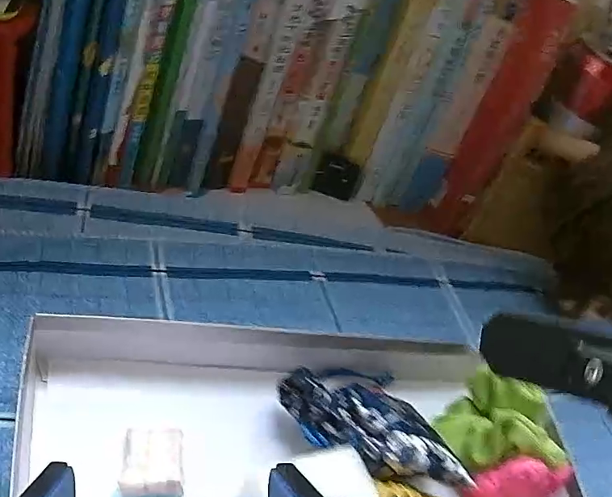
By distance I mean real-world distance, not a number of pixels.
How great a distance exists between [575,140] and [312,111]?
223mm

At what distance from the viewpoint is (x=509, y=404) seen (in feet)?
1.03

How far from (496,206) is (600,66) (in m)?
0.16

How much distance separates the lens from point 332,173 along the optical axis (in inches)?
19.63

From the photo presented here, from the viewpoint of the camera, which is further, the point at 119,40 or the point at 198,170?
the point at 198,170

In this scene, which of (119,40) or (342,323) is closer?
(119,40)

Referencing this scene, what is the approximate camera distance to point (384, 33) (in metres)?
0.43

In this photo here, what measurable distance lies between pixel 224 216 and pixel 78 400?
17.8 centimetres

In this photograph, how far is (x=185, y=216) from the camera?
39.6 cm

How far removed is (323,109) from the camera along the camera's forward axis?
44.7cm

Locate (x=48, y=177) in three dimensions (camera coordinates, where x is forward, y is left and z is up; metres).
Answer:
(0.371, 0.167, 0.050)

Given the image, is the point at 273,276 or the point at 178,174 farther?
the point at 178,174

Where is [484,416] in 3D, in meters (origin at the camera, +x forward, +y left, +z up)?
(0.318, -0.103, -0.089)

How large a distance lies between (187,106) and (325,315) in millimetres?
167

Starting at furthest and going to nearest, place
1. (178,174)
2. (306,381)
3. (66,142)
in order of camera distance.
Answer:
(178,174) → (66,142) → (306,381)

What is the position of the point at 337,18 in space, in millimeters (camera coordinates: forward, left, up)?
(394, -27, 157)

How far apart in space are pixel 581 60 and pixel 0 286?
0.47 m

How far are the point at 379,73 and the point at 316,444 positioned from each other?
28.8 centimetres

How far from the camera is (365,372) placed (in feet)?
1.14

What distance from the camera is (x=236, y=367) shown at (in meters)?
0.32

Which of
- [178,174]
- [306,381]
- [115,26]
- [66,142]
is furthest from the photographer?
[178,174]

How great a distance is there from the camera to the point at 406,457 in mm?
266

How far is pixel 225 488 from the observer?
0.875 feet
